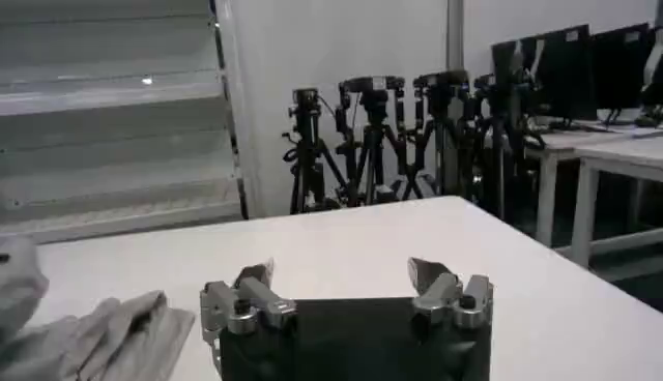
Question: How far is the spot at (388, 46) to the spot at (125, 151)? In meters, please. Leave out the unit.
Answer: 1.27

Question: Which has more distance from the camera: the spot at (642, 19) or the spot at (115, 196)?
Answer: spot at (642, 19)

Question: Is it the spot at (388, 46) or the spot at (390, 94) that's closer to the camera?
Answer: spot at (390, 94)

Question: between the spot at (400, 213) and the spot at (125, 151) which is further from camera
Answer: spot at (125, 151)

